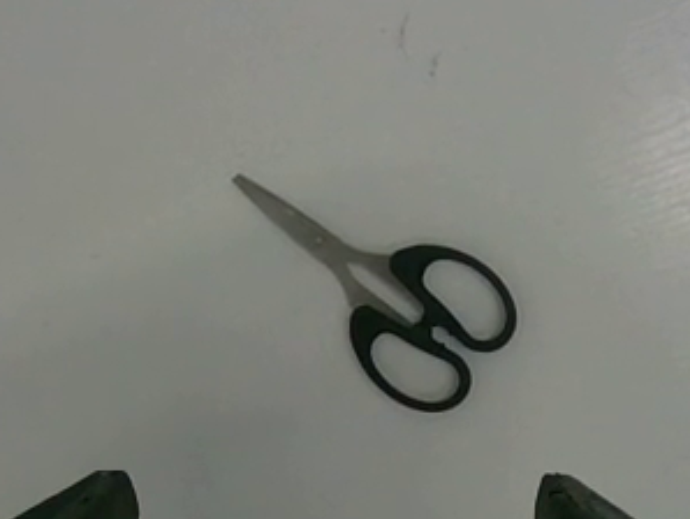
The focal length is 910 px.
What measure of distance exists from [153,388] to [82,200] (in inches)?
3.05

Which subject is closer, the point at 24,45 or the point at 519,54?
the point at 519,54

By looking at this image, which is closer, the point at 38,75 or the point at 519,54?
the point at 519,54

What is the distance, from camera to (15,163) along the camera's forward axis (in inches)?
14.32

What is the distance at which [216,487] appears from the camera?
0.353 meters

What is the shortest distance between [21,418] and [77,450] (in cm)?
2.7

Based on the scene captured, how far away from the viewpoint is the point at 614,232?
1.040 feet

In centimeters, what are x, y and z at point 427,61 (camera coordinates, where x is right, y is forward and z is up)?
(2.9, 32.8, 6.8)

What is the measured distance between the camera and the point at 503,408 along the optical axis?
0.328 metres

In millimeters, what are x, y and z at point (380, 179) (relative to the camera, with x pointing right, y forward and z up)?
(13, 334, 28)

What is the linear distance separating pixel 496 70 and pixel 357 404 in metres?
0.129

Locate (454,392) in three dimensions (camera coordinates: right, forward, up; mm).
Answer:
(41, 330, -49)

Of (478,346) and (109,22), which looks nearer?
(478,346)

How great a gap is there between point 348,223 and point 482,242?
49mm

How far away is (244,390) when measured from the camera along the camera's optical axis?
1.143 ft

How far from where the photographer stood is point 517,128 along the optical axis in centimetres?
32.3

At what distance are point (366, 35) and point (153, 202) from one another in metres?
0.100

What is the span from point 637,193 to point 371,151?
0.094m

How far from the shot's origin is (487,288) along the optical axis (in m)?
0.327

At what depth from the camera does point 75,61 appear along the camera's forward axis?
356 mm

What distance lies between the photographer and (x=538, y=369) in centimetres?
32.4
